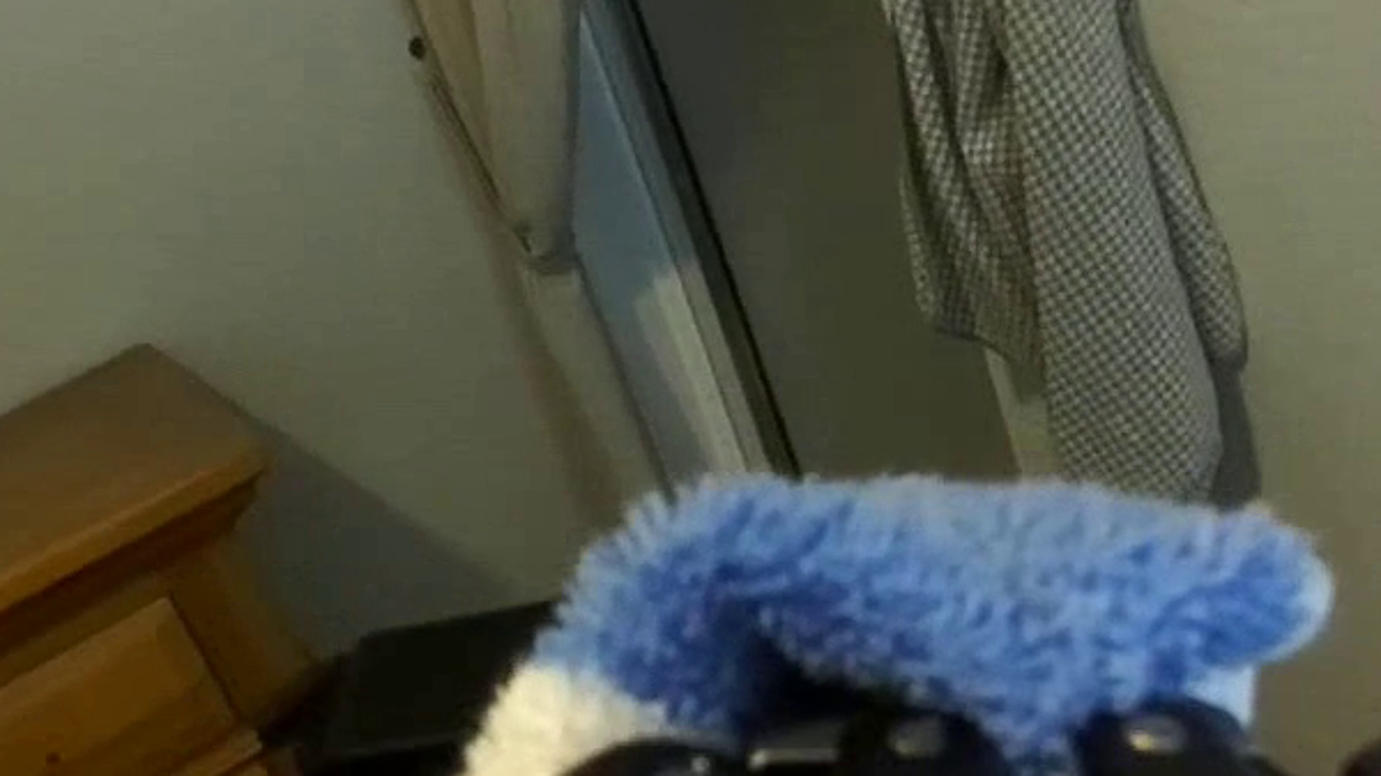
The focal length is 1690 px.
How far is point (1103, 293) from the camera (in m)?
1.14
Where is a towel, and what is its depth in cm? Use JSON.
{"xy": [1069, 254], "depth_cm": 112.8}
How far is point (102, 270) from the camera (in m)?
1.85
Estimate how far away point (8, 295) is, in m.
1.81
